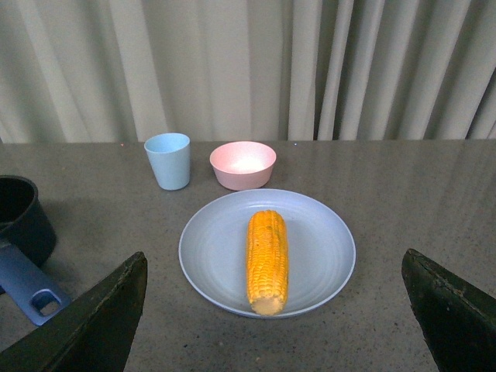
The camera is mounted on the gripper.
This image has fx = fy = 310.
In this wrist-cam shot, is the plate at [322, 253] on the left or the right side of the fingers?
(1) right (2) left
(1) right

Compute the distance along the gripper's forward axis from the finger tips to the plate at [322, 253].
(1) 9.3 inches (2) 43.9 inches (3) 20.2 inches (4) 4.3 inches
(1) 9.3 inches

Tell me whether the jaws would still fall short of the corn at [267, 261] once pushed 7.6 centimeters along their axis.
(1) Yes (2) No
(1) Yes

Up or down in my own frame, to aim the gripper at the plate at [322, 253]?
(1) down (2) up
(1) down

